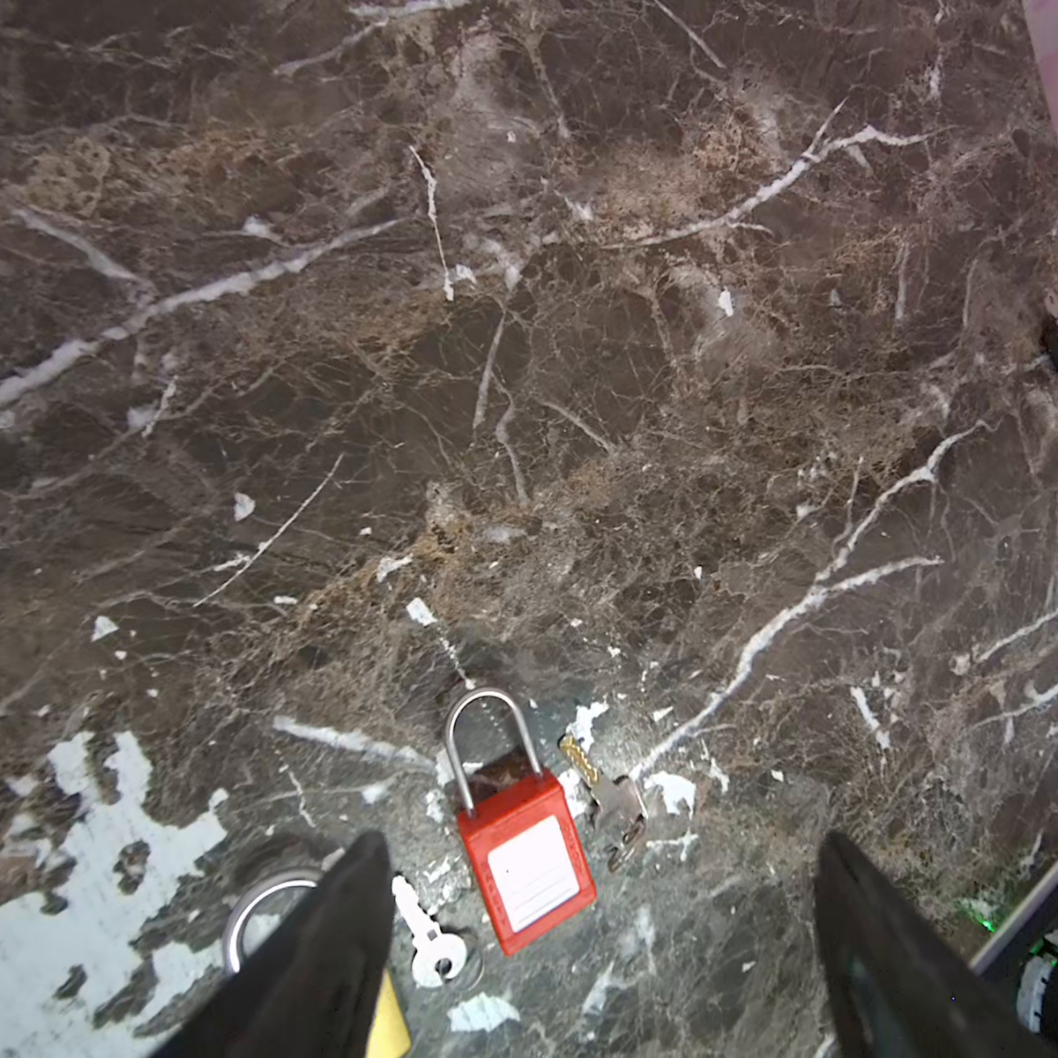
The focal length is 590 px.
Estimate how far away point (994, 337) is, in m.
0.355
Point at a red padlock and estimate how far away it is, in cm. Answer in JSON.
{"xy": [517, 831], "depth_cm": 21.4}
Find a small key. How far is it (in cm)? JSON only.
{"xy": [441, 949], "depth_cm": 22.0}
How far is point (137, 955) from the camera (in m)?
0.186
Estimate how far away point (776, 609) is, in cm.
28.6
